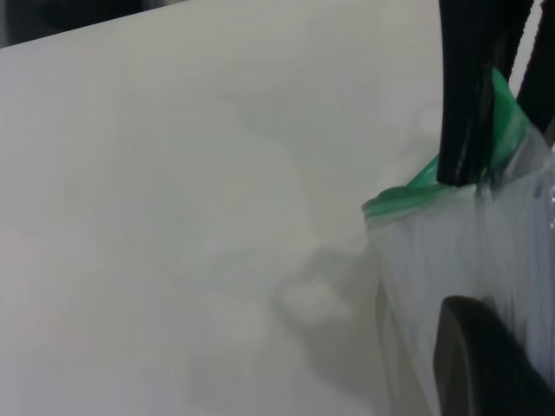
Input: Estimate the true distance between the spot at x=289, y=61 and the spot at x=352, y=234.
[A] 420 millimetres
[B] 216 millimetres
[C] 817 millimetres
[D] 111 millimetres
Output: [B] 216 millimetres
Input: Which object lies further away from the lens, the spot at x=289, y=61 or the spot at x=179, y=316?
[A] the spot at x=289, y=61
[B] the spot at x=179, y=316
Output: [A] the spot at x=289, y=61
Input: Give the depth of the spot at x=281, y=120 relative to the camera.
[A] 239 millimetres
[B] 839 millimetres
[C] 128 millimetres
[D] 448 millimetres
Output: [D] 448 millimetres
